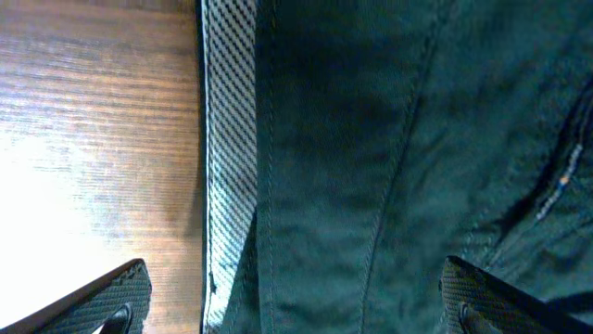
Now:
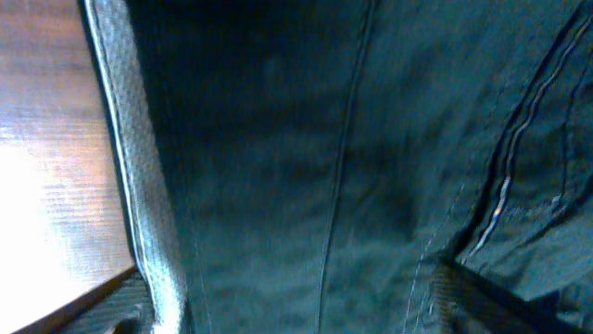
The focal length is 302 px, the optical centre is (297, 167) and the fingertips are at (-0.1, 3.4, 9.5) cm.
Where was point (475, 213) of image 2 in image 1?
[540, 180]
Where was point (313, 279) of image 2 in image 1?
[369, 231]
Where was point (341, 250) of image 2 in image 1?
[400, 203]
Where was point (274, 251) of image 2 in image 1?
[338, 193]
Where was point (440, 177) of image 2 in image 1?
[507, 136]
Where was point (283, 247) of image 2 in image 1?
[347, 190]
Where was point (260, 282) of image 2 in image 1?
[320, 226]
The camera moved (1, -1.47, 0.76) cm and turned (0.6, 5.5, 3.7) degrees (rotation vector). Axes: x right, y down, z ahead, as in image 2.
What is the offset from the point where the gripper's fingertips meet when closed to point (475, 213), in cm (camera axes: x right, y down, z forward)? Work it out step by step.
Match in image 1: (540, 180)
Lens distortion: small
Without the rotation = (540, 180) rotated by (-0.6, -5.5, -3.7) degrees = (496, 168)
Shift in y = 168 - 213 = -45 px
Pixels from centre = 168 - 167 = 1 px
Depth = (focal length × move down - pixels from centre × move ahead) / shift = (302 × (-1.47) - 1 × 0.76) / (-45) = (-443.94 - 0.76) / (-45) = -444.7 / (-45) = 9.9 cm
Right of the camera = (x - centre x) × depth / focal length = (475 - 297) × 9.9 / 302 = 5.8 cm
Down from the camera = (y - centre y) × depth / focal length = (213 - 167) × 9.9 / 302 = 1.5 cm
Offset = (right, down, depth) - fingertips = (5.8, 1.5, 9.9) - (-0.1, 3.4, 9.5) = (5.9, -1.9, 0.4) cm
Would the fingertips close on that exact spot? no
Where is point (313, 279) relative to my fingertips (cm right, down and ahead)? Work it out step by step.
Match in image 1: (369, 231)
Lens distortion: small
Without the rotation = (369, 231) rotated by (-0.6, -5.5, -3.7) degrees = (343, 229)
Shift in y = 229 - 279 = -50 px
Pixels from centre = 229 - 167 = 62 px
Depth = (focal length × move down - pixels from centre × move ahead) / shift = (302 × (-1.47) - 62 × 0.76) / (-50) = (-443.94 - 47.12) / (-50) = -491.06 / (-50) = 9.8 cm
Right of the camera = (x - centre x) × depth / focal length = (313 - 297) × 9.8 / 302 = 0.5 cm
Down from the camera = (y - centre y) × depth / focal length = (279 - 167) × 9.8 / 302 = 3.6 cm
Offset = (right, down, depth) - fingertips = (0.5, 3.6, 9.8) - (-0.1, 3.4, 9.5) = (0.6, 0.2, 0.3) cm
Would the fingertips close on that exact spot? yes
